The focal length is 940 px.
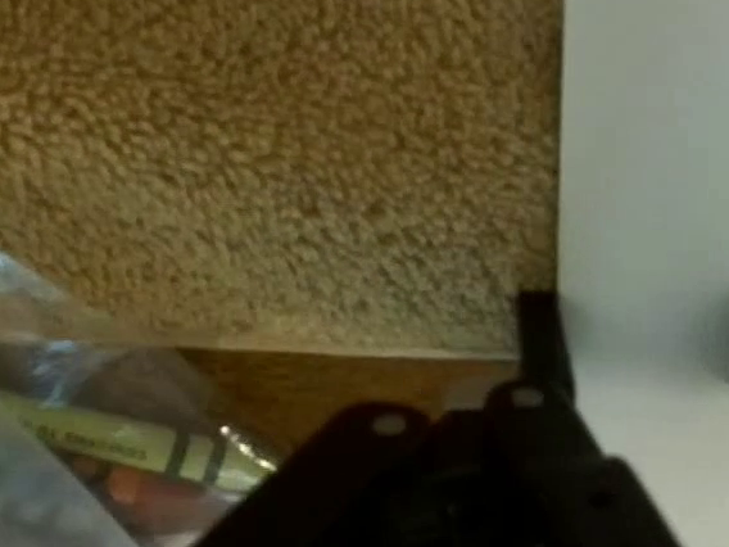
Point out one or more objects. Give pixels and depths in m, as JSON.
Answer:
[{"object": "white card", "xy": [688, 130], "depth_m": 0.152}]

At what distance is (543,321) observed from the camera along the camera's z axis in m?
0.151

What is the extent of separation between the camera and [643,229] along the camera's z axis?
0.524 ft

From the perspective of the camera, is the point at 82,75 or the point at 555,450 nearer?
the point at 555,450

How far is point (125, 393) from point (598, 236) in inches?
3.50

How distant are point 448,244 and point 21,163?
2.71 inches

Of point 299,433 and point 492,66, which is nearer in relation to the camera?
point 492,66

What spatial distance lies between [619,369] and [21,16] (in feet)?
0.378

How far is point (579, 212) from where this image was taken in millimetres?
159

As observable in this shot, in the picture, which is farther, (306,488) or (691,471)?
(691,471)

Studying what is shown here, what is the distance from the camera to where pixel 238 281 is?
6.57 inches

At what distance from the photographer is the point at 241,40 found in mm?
149

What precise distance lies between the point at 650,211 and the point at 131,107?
86mm

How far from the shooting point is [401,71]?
0.152 m

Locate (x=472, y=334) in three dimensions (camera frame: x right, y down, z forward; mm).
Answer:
(20, 11, 174)

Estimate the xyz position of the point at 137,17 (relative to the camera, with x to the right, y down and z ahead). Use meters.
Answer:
(-0.034, -0.039, 0.147)

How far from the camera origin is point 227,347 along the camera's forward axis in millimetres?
176

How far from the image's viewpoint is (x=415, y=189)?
0.158 m
